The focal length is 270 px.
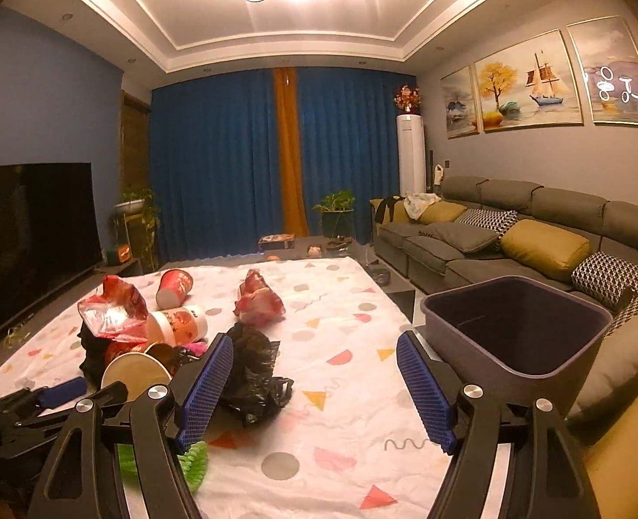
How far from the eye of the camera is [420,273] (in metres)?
1.924

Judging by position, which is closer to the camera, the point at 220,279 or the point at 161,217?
the point at 220,279

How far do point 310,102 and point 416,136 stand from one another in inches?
54.50

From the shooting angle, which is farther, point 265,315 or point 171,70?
point 171,70

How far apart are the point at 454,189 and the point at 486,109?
3.063ft

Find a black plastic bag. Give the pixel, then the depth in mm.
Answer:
(253, 373), 212 mm

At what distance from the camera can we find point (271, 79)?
287.8 cm

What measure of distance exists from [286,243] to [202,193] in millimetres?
1856

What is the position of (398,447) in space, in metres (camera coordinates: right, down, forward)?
(0.070, 0.163, 0.188)

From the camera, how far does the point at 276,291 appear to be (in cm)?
54.3

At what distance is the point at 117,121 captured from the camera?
6.385 ft

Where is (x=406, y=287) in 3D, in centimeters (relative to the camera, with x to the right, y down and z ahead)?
(38.3, 11.9, 113.8)

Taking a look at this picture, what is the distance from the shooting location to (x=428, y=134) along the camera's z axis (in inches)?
123.78

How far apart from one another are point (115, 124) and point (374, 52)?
304.5 centimetres

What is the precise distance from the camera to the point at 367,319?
420 millimetres

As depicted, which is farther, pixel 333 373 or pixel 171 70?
pixel 171 70

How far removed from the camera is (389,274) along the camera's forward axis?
1197 millimetres

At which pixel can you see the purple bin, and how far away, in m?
[517, 329], 0.370 m

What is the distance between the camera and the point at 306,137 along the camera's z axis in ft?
10.265
